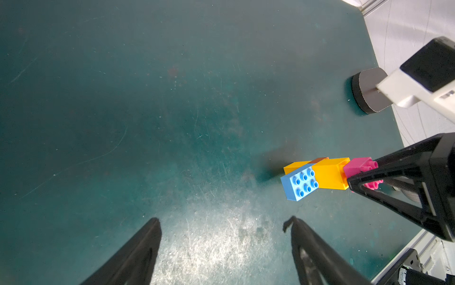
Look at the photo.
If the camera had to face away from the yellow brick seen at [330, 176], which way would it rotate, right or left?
Left.
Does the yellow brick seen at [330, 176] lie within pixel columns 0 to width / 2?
No.
